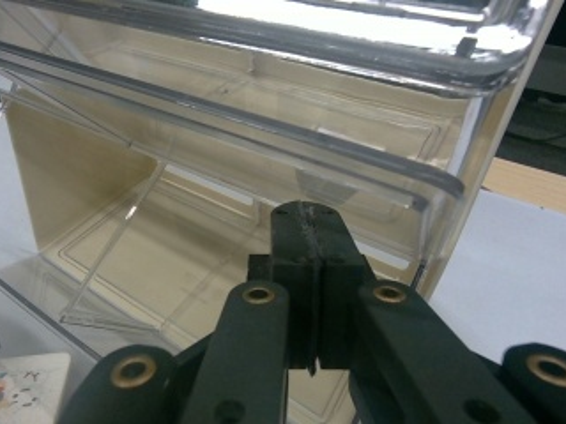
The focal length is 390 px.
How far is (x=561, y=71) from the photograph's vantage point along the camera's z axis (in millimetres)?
1451

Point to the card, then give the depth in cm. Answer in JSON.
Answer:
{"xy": [7, 394], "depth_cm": 19.0}

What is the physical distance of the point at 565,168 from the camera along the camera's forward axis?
1.561m

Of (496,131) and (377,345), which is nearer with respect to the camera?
(377,345)

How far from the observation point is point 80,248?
298 mm

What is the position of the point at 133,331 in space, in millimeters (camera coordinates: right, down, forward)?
(-98, 78, 248)

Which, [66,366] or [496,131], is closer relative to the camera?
[496,131]

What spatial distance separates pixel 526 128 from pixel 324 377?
1.956m

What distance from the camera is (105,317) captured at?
256mm

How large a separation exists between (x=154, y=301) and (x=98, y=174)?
0.125 m

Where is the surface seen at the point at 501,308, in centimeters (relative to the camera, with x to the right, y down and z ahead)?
(14.8, 6.5, 26.5)

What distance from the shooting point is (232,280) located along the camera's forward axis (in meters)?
0.275

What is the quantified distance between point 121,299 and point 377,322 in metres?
0.241

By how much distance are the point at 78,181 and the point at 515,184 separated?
409 mm

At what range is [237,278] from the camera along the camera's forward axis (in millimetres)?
276

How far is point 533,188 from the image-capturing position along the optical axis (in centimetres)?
39.1

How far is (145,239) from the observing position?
30.5 centimetres

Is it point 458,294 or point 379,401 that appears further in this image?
point 458,294
